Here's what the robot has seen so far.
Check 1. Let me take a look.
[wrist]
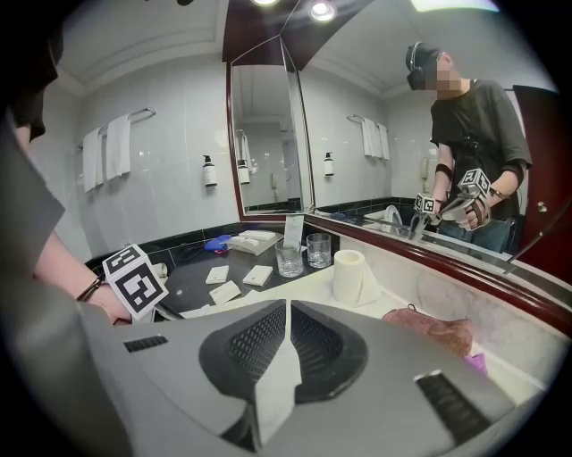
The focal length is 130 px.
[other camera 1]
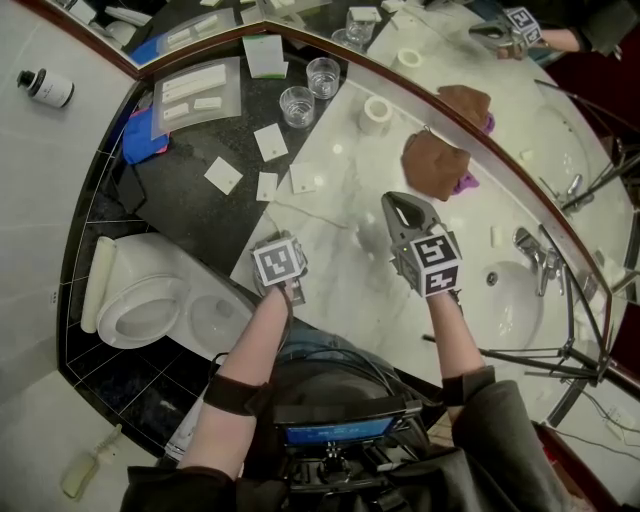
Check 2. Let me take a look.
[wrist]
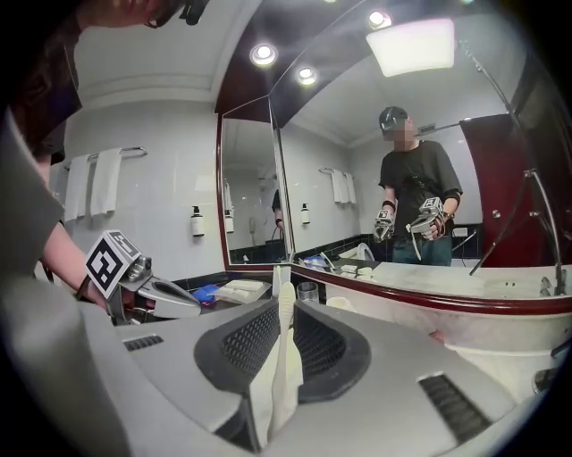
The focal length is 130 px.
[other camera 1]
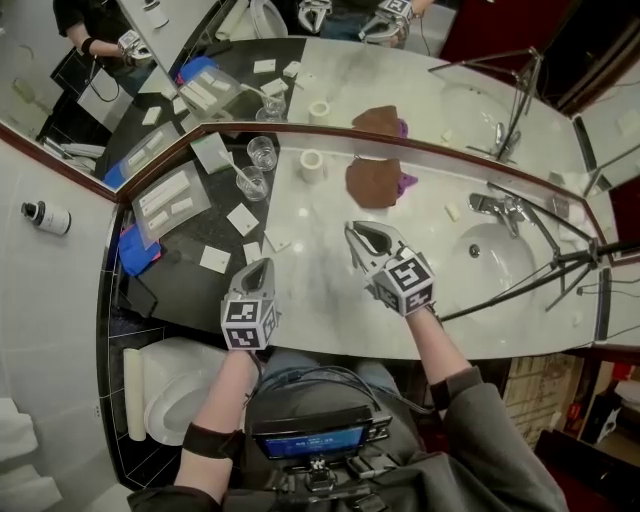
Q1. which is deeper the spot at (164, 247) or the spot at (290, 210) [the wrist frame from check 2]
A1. the spot at (290, 210)

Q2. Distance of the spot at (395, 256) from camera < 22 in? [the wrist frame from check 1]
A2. yes

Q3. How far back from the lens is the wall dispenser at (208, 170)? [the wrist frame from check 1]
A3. 22.8 in

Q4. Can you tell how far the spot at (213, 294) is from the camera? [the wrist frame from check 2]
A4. 22.2 in

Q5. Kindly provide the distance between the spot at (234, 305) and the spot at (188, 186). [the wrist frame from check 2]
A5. 26.6 in

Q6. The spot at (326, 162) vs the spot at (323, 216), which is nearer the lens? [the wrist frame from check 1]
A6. the spot at (323, 216)

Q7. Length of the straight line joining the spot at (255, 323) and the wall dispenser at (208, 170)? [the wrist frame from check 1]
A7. 28.7 in

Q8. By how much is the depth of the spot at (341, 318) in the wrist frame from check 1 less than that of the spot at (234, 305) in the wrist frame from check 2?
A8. 17.6 in

